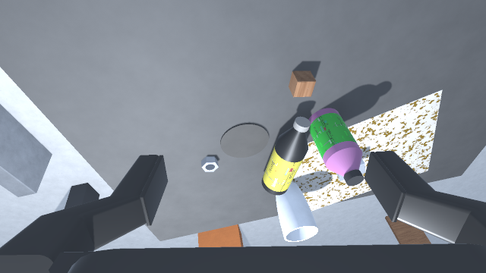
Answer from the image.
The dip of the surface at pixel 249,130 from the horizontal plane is 0 degrees.
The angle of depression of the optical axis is 43 degrees.
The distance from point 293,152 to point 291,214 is 19cm.
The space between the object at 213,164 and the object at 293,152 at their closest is 11cm.
